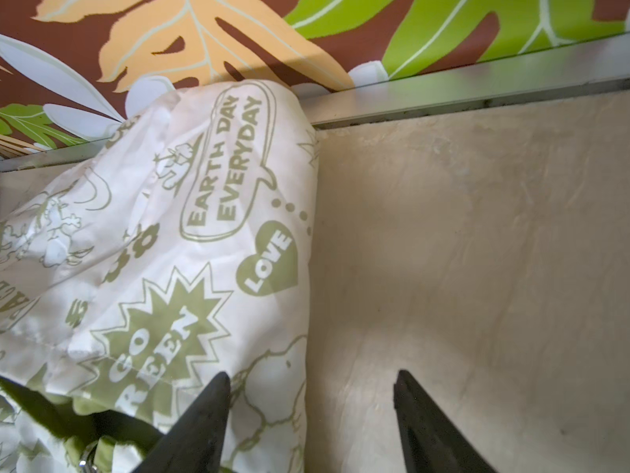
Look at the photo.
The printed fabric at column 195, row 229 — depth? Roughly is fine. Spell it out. four inches
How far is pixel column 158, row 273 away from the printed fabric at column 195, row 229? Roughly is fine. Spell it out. one inch
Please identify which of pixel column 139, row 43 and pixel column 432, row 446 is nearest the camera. pixel column 432, row 446
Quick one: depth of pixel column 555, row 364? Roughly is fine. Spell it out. four inches
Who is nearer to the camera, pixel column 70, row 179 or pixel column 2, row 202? pixel column 70, row 179
